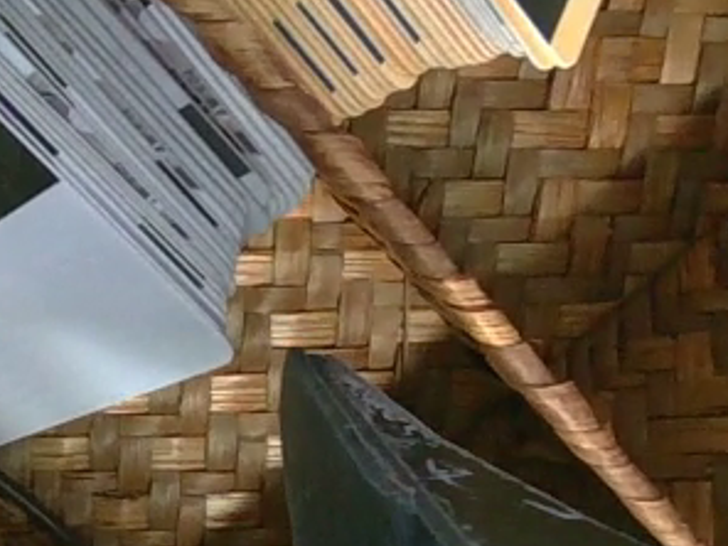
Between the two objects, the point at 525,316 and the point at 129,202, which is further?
the point at 525,316

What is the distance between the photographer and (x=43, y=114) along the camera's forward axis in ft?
0.43

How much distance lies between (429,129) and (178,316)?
0.08m

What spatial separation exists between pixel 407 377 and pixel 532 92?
2.48 inches

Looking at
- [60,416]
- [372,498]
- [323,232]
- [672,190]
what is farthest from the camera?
[672,190]

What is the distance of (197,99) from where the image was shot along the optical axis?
13.7 cm

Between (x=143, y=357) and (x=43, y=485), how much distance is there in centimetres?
7.8

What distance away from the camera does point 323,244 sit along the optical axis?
0.21 m

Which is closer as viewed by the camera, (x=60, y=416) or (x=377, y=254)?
(x=60, y=416)

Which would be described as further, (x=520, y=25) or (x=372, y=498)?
(x=520, y=25)

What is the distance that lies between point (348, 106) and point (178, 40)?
0.03m

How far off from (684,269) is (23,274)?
0.14 meters

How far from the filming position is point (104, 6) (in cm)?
12.9

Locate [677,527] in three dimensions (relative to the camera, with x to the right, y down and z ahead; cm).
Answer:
(4.1, 3.4, 15.6)

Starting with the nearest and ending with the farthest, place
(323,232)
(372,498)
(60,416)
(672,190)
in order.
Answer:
1. (372,498)
2. (60,416)
3. (323,232)
4. (672,190)

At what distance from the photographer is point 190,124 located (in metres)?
0.14

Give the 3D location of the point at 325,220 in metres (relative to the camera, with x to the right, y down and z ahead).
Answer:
(-0.008, -0.010, 0.210)

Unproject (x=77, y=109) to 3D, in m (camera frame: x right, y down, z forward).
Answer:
(-0.037, -0.021, 0.132)

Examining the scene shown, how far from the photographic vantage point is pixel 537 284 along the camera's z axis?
229mm

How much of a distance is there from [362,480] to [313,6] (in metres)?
0.07

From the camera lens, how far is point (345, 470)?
0.10 m

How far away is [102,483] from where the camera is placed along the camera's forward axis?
0.21 m

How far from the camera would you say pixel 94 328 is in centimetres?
14.6
